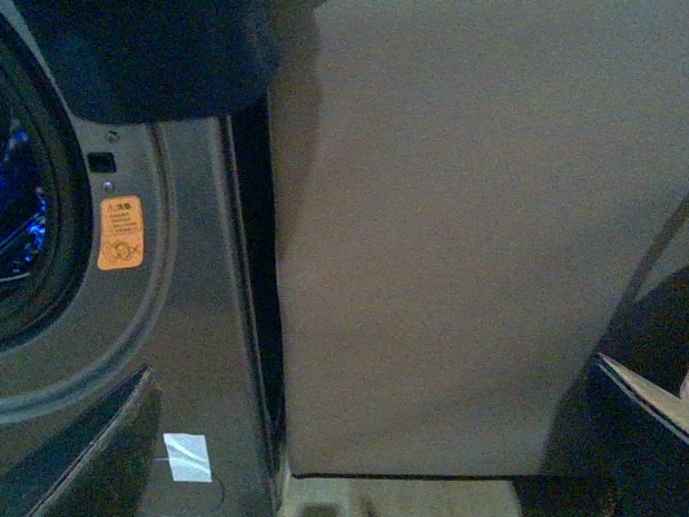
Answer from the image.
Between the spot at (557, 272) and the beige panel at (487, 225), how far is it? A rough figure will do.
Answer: 7 cm
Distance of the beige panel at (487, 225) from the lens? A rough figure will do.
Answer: 40 cm
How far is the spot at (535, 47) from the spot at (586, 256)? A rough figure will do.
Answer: 17 cm
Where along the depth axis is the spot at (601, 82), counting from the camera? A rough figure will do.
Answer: 35 cm
